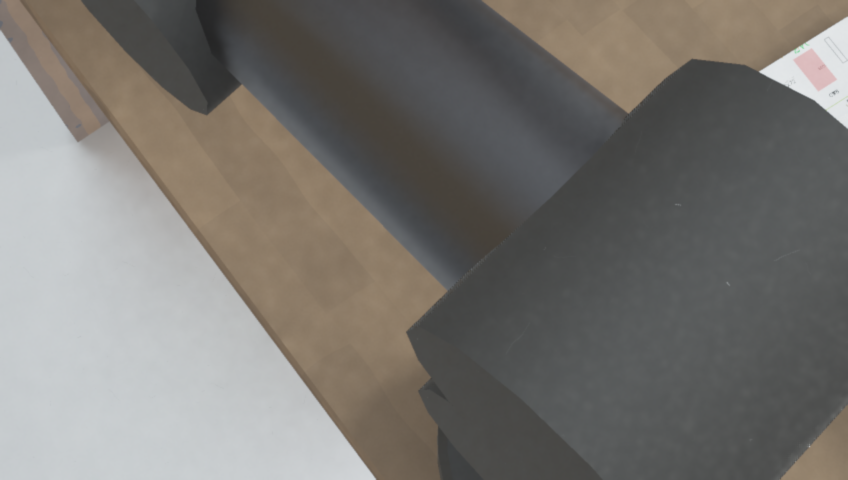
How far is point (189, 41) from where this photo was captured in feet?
1.56

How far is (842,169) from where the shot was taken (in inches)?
13.15

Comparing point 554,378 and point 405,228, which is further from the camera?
point 405,228

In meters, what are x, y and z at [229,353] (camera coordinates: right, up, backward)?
(-0.190, -0.111, -1.270)

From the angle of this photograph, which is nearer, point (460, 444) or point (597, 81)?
point (460, 444)

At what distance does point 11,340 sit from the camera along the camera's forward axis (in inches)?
50.13

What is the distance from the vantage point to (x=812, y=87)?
61.9 cm

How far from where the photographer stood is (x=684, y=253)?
0.33 metres

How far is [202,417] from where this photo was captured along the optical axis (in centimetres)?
125.1

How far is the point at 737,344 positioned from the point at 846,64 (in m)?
0.34

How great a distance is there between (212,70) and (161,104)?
0.16 m

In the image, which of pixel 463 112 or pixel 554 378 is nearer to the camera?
pixel 554 378

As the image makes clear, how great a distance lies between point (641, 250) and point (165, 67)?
0.831 feet

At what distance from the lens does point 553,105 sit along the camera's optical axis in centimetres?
38.2

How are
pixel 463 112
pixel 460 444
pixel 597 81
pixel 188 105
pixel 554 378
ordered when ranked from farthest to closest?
pixel 597 81 → pixel 188 105 → pixel 460 444 → pixel 463 112 → pixel 554 378

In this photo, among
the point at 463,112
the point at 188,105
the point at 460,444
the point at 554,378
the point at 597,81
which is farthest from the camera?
the point at 597,81

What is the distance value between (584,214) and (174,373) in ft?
3.19

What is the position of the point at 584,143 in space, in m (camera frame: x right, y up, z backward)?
(0.045, 0.027, -0.369)

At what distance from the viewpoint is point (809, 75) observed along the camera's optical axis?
0.62 meters

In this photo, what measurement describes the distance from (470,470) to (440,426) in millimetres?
101

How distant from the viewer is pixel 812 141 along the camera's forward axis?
33.6 cm

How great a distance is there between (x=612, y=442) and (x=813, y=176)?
0.286 ft

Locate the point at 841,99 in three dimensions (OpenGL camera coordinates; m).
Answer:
(0.198, 0.067, -0.617)
